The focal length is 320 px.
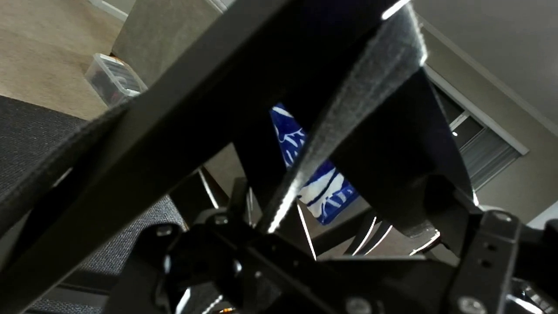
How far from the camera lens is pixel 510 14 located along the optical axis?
9.010ft

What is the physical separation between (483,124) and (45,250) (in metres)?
4.475

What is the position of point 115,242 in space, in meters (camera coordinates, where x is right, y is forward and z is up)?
(-0.249, 0.479, -0.127)

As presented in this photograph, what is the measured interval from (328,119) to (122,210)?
0.087m

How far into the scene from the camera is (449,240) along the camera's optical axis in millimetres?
139

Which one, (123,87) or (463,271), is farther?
(123,87)

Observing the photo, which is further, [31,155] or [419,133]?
[31,155]

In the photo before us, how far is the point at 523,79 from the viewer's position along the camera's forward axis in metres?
3.287

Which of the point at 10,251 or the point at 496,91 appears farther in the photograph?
the point at 496,91

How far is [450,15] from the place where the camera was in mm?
3498

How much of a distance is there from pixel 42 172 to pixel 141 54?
1997 mm

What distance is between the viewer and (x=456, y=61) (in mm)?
3981

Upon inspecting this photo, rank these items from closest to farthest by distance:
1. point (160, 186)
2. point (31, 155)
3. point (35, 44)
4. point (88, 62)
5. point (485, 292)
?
point (485, 292), point (160, 186), point (31, 155), point (35, 44), point (88, 62)

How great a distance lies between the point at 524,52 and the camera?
298.2 centimetres

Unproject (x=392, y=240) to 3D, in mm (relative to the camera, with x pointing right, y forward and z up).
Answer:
(469, 1342, -348)

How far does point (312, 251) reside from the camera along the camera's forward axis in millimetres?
203

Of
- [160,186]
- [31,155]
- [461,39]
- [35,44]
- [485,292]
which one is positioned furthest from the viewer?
[461,39]

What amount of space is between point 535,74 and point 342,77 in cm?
393.1

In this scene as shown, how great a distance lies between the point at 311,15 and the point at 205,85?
0.037 meters

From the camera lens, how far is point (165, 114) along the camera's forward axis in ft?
0.334

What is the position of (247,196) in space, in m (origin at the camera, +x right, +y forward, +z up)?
(-0.015, 0.137, -0.017)

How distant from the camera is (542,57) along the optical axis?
2.836 m

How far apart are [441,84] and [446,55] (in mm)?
374
